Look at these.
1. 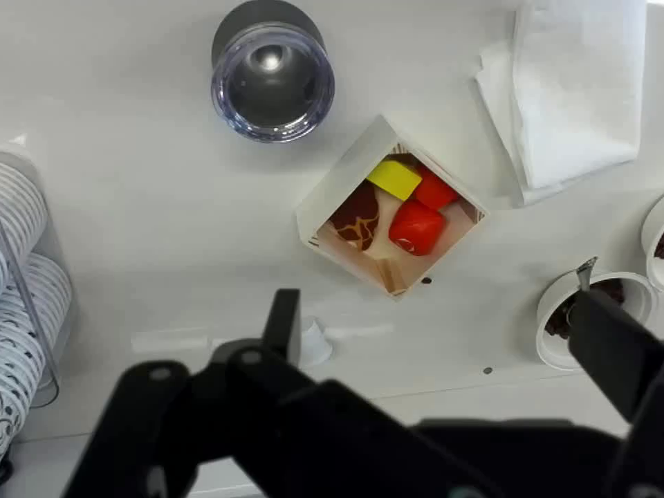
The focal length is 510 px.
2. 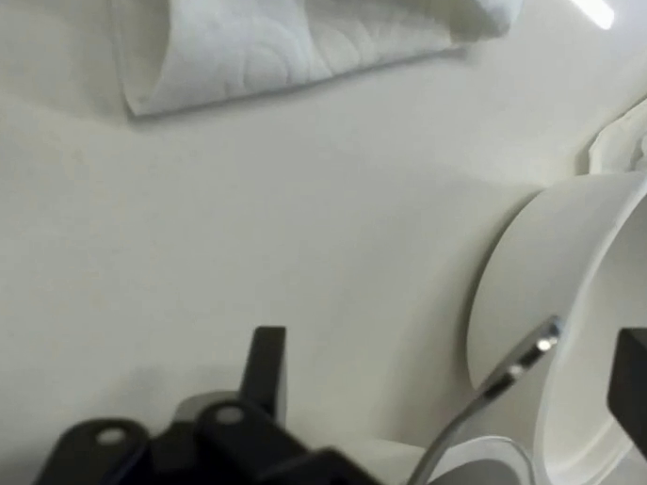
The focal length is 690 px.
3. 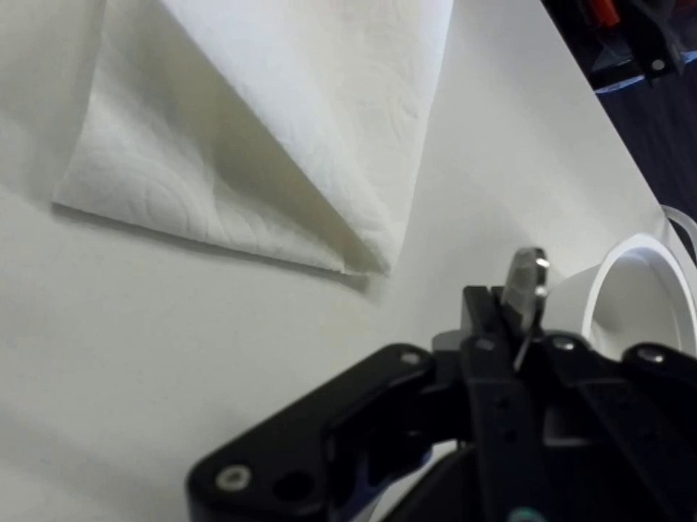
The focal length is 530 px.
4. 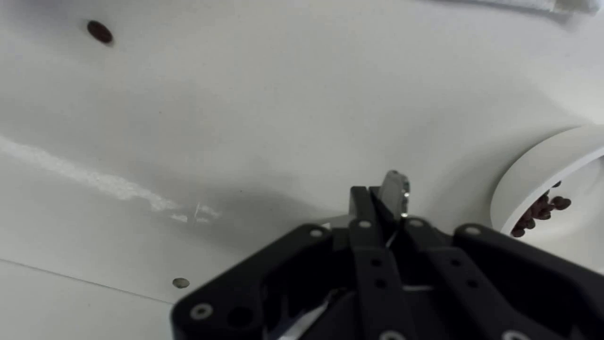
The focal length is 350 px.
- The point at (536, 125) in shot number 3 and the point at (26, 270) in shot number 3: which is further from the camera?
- In terms of distance to the camera, between the point at (536, 125) in shot number 3 and the point at (26, 270) in shot number 3 the larger belongs to the point at (536, 125) in shot number 3.
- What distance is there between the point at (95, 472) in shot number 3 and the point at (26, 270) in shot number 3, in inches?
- The distance from the point at (95, 472) in shot number 3 to the point at (26, 270) in shot number 3 is 2.6in.
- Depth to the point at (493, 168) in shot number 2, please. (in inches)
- The camera is separated from the point at (493, 168) in shot number 2 by 10.5in.
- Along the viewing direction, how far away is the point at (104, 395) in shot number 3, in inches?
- The point at (104, 395) in shot number 3 sits 7.1in from the camera.
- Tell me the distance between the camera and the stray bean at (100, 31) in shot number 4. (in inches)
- The photo places the stray bean at (100, 31) in shot number 4 at a depth of 7.0in.
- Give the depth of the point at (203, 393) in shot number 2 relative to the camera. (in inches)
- In camera coordinates, the point at (203, 393) in shot number 2 has a depth of 7.6in.
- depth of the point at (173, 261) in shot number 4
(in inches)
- The depth at the point at (173, 261) in shot number 4 is 11.2in.
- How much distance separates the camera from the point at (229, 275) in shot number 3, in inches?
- The estimated depth of the point at (229, 275) in shot number 3 from the camera is 8.2in.
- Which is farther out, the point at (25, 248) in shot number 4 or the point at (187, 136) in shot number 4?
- For the point at (25, 248) in shot number 4 versus the point at (187, 136) in shot number 4, the deeper object is the point at (25, 248) in shot number 4.
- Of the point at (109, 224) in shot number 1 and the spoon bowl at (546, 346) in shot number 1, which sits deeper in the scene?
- Of the point at (109, 224) in shot number 1 and the spoon bowl at (546, 346) in shot number 1, the camera is farther from the spoon bowl at (546, 346) in shot number 1.
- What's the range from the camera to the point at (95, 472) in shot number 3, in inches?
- The point at (95, 472) in shot number 3 is at a depth of 6.9in.
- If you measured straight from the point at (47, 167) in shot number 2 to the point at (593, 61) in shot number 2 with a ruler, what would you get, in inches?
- The 3D distance between the point at (47, 167) in shot number 2 and the point at (593, 61) in shot number 2 comes to 9.4in.
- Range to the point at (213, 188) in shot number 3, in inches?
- The camera is separated from the point at (213, 188) in shot number 3 by 7.8in.
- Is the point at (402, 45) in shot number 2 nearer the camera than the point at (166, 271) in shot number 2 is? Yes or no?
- no
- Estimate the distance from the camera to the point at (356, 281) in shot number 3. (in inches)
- Relative to the camera, the point at (356, 281) in shot number 3 sits at a depth of 9.6in.
